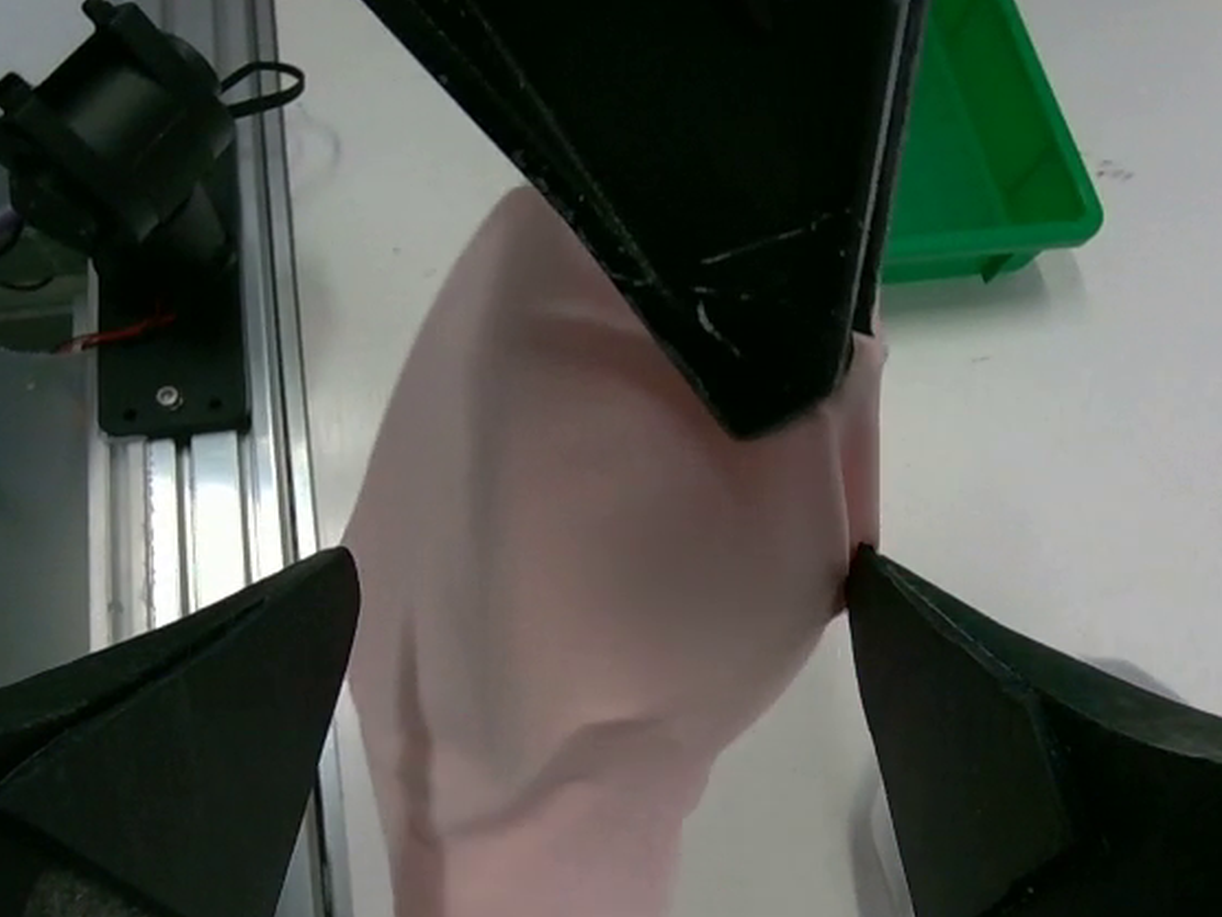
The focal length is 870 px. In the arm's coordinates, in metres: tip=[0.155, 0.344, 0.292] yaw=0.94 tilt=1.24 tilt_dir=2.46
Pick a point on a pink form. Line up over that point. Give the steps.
Pink form: at (604, 578)
Where the gripper would land: (599, 570)
Offset right in the picture ≈ 0.001 m
Offset up in the picture ≈ -0.003 m
Picture right, in the arm's axes = (cos(yaw), sin(yaw)) = (cos(0.94), sin(0.94)) = (0.590, 0.808)
Picture up, in the arm's axes = (-sin(yaw), cos(yaw)) = (-0.808, 0.590)
Move = offset right * picture right + offset up * picture up = 0.001 * (0.590, 0.808) + (-0.003) * (-0.808, 0.590) = (0.003, -0.001) m
Target = tip + move = (0.155, 0.344) + (0.003, -0.001) = (0.158, 0.343) m
Length of the move = sqrt(0.003^2 + (-0.001)^2) = 0.003 m
Lined up before the move (within 0.02 m)? 0.003 < 0.02, so yes
